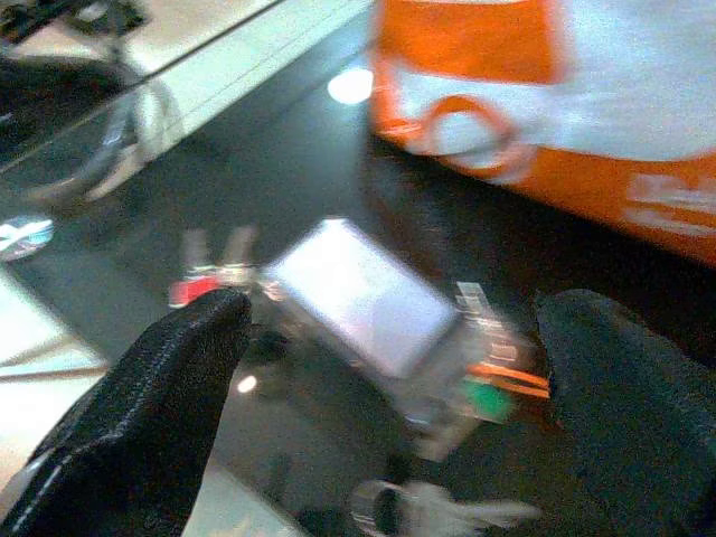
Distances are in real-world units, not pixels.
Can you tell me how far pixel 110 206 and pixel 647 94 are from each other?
25.2cm

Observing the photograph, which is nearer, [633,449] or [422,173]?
[633,449]

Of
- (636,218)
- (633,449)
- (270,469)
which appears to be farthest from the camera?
(636,218)

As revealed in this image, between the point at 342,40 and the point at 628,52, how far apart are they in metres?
0.20

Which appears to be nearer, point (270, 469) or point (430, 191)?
point (270, 469)

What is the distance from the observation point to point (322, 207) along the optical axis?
0.24 m

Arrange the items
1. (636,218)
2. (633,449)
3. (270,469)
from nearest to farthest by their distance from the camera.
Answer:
(633,449), (270,469), (636,218)

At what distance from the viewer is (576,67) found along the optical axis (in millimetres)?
181

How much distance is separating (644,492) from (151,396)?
73mm

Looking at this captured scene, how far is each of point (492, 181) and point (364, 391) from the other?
0.448ft

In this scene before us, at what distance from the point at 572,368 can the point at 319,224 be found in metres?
0.17

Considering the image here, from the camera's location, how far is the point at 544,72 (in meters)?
0.19

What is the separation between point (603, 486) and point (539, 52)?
170 mm

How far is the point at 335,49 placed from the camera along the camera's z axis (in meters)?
0.31

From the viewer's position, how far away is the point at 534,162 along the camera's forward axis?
0.728 ft

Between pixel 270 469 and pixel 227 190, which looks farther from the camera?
pixel 227 190

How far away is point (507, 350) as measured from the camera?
19.7 centimetres

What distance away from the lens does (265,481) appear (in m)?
0.17

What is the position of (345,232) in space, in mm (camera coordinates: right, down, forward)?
(-6, -15, 220)

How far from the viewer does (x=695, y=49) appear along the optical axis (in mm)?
156

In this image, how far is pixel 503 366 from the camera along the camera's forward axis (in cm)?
19.2

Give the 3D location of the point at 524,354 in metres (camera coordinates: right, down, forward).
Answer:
(0.072, 0.039, 0.196)

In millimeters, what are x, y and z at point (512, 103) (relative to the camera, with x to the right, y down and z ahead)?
(71, -73, 208)
